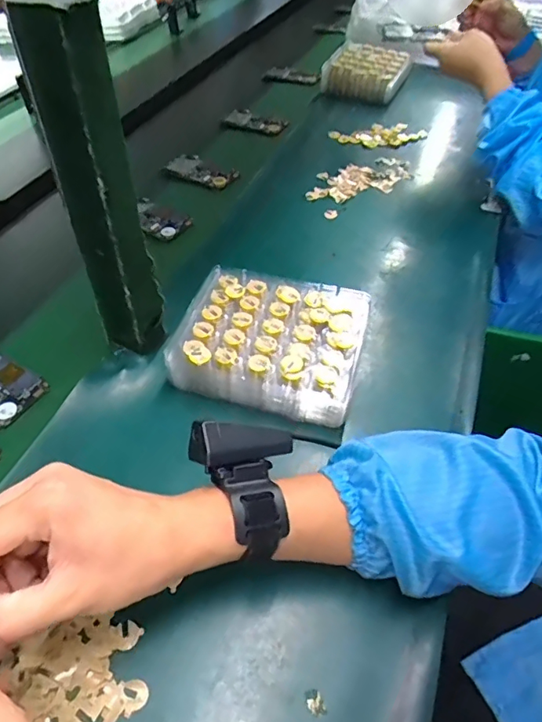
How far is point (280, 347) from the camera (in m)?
0.469
